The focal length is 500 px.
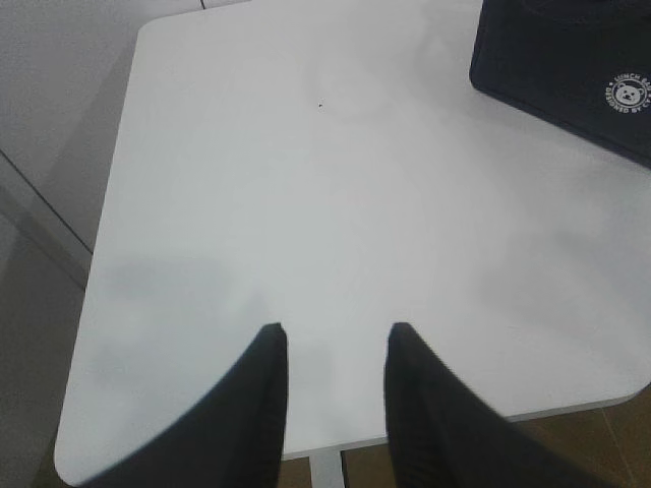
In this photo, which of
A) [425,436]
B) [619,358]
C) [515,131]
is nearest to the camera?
[425,436]

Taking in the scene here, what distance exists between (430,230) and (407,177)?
0.058 metres

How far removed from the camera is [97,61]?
590 millimetres

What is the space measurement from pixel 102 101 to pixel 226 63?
0.186 metres

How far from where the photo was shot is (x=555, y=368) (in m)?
0.315

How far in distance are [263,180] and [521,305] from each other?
0.230 m

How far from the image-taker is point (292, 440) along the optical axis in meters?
0.307

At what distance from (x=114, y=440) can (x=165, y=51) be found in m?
0.423

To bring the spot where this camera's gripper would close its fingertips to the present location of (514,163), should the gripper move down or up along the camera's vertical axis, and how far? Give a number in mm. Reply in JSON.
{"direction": "up", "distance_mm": 89}

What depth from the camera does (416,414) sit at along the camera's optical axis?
0.276 ft

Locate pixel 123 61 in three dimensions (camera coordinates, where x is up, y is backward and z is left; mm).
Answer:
(199, -605, 242)

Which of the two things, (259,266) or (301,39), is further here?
(301,39)

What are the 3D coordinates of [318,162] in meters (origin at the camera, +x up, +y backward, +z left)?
(0.058, -0.444, 0.006)

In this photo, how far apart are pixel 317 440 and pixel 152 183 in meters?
0.270

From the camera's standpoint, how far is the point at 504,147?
431 mm

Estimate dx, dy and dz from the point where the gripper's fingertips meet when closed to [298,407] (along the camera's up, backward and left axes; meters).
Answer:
(-0.079, -0.198, 0.020)

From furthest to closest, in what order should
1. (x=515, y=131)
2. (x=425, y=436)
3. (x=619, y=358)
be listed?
(x=515, y=131), (x=619, y=358), (x=425, y=436)

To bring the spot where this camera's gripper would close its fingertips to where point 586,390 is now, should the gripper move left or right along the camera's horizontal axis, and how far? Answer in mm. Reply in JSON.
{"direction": "right", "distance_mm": 155}

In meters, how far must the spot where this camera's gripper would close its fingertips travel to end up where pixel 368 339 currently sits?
0.225

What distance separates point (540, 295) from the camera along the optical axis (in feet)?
1.136

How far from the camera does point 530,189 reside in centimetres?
40.2

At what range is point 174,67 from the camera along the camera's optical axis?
0.552 m

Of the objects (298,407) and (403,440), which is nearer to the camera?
(403,440)

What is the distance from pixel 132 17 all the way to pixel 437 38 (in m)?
0.346

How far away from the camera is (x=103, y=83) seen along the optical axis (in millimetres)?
611

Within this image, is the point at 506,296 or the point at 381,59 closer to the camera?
the point at 506,296

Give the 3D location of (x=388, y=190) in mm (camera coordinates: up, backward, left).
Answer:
(31, -417, -52)
